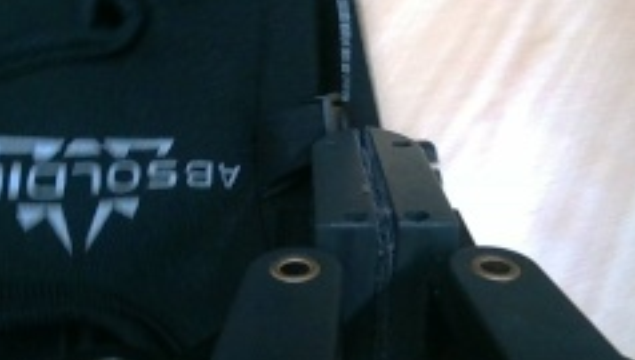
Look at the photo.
Question: Point (44,46) — depth, in centimeters? Number only.
Answer: 10.5

Question: which is nearer, point (518,193) or point (36,153)
Answer: point (36,153)

Question: Which of the two, point (214,212) or point (438,116), is further from the camera?
Answer: point (438,116)

Question: How far is it from point (36,153) over to point (44,46), in centimeters? Number only.
Answer: 2.0

Question: Tell me the distance between point (398,124) and point (300,84). In centimeters, please. Number only.
Answer: 2.4

